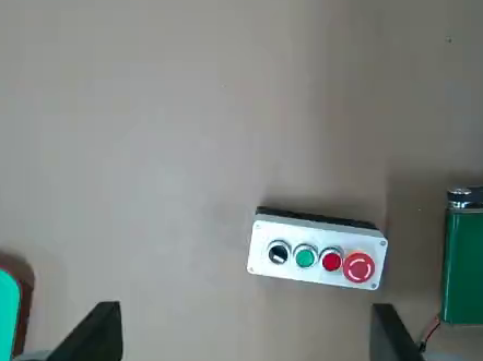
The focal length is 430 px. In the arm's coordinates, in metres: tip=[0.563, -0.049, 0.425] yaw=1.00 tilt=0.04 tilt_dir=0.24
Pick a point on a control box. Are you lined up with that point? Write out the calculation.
Control box: pixel (316, 255)
Where the gripper would land: (262, 162)
Gap right in the picture ≈ 0.067 m
Gap up in the picture ≈ -0.108 m
Picture right, in the arm's axes = (cos(yaw), sin(yaw)) = (cos(1.00), sin(1.00)) = (0.540, 0.841)
Picture up, in the arm's axes = (-sin(yaw), cos(yaw)) = (-0.841, 0.540)
Move = gap right · picture right + gap up · picture up = 0.067 · (0.540, 0.841) + (-0.108) · (-0.841, 0.540) = (0.127, -0.002) m
Goal = tip + move = (0.563, -0.049) + (0.127, -0.002) = (0.690, -0.051) m
Length of the move = √(0.127² + (-0.002)²) = 0.127 m
Lined up (within 0.02 m)? 0.127 ≥ 0.02, so no
